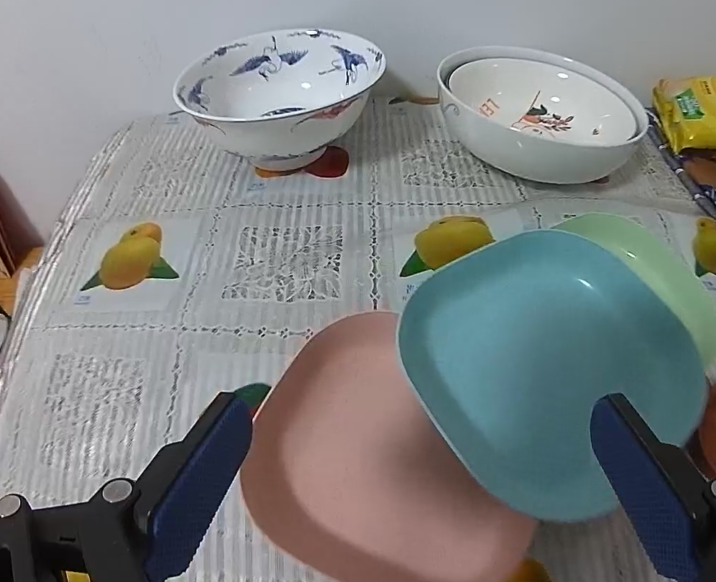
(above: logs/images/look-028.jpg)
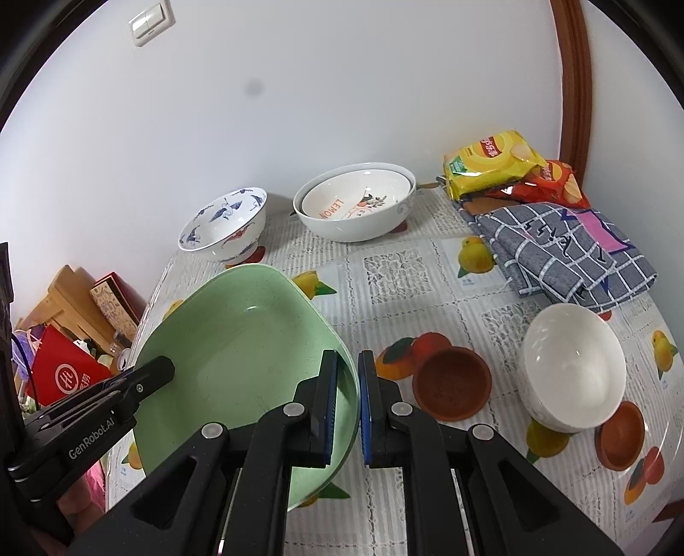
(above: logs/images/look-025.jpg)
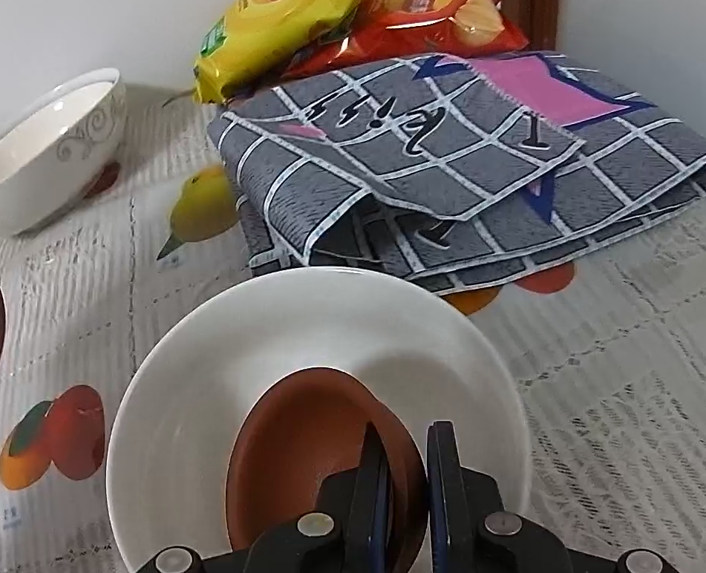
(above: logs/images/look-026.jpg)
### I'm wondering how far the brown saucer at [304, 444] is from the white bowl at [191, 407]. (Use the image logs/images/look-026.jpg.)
Roughly 0.043 m

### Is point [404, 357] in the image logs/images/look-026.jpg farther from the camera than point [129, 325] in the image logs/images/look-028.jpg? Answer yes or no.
No

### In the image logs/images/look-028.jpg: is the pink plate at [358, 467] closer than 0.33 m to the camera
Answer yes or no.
Yes

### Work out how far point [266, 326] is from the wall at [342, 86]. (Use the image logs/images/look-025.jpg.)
Roughly 0.422 m

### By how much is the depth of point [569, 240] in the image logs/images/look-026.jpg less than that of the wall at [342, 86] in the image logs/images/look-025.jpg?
0.150 m

